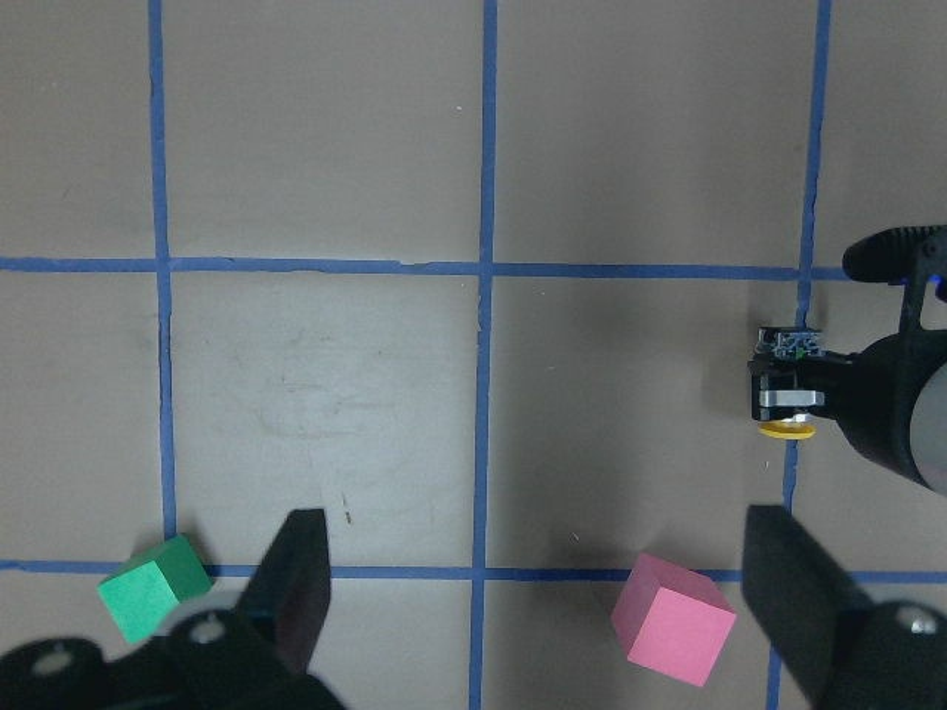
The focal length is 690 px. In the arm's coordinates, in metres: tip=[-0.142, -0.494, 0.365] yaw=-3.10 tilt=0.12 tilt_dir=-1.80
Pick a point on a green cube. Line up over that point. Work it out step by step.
Green cube: pixel (166, 576)
Going straight down, the gripper lands at: (497, 360)
Offset right in the image ≈ -0.235 m
Offset up in the image ≈ -0.144 m
Image right, in the arm's axes = (cos(yaw), sin(yaw)) = (cos(-3.10), sin(-3.10)) = (-0.999, -0.042)
Image up, in the arm's axes = (-sin(yaw), cos(yaw)) = (0.042, -0.999)
Move = offset right * image right + offset up * image up = -0.235 * (-0.999, -0.042) + (-0.144) * (0.042, -0.999) = (0.229, 0.154) m
Goal = tip + move = (-0.142, -0.494) + (0.229, 0.154) = (0.087, -0.340) m
Distance to move = sqrt(0.229^2 + 0.154^2) = 0.276 m
Lined up before moving (within 0.02 m)? 0.276 >= 0.02, so no
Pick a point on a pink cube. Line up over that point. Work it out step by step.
Pink cube: pixel (672, 617)
Going straight down, the gripper lands at: (497, 360)
Offset right in the image ≈ 0.118 m
Offset up in the image ≈ -0.175 m
Image right, in the arm's axes = (cos(yaw), sin(yaw)) = (cos(-3.10), sin(-3.10)) = (-0.999, -0.042)
Image up, in the arm's axes = (-sin(yaw), cos(yaw)) = (0.042, -0.999)
Move = offset right * image right + offset up * image up = 0.118 * (-0.999, -0.042) + (-0.175) * (0.042, -0.999) = (-0.125, 0.170) m
Goal = tip + move = (-0.142, -0.494) + (-0.125, 0.170) = (-0.267, -0.324) m
Distance to move = sqrt((-0.125)^2 + 0.170^2) = 0.211 m
Lined up before moving (within 0.02 m)? 0.211 >= 0.02, so no
